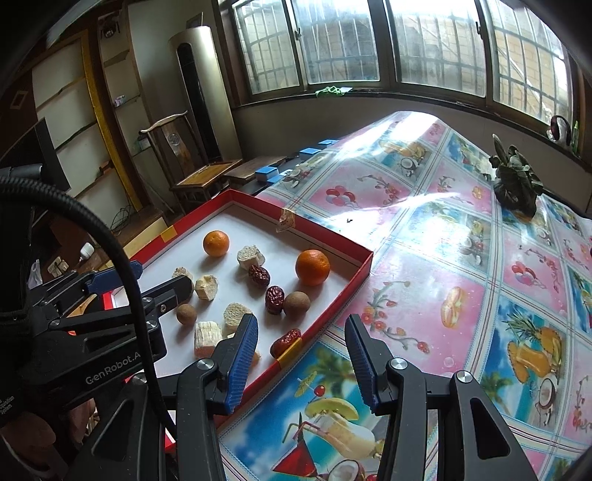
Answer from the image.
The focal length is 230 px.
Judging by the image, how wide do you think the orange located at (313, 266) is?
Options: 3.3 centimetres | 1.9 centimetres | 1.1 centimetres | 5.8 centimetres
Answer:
3.3 centimetres
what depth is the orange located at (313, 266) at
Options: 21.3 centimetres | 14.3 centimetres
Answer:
21.3 centimetres
